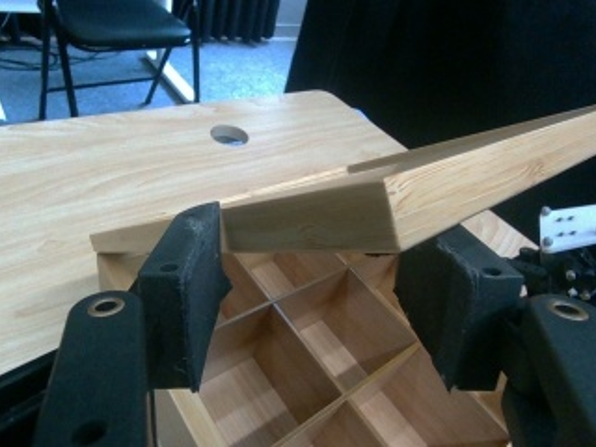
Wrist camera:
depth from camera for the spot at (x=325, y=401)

23.5 cm

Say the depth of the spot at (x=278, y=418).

26.8 cm

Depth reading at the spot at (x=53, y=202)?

35.9 cm

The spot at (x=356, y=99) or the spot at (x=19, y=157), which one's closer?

the spot at (x=19, y=157)

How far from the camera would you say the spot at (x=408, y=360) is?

27.2 cm

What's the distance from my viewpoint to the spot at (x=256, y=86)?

200.9 cm

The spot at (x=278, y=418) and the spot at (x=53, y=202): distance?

27.5 cm

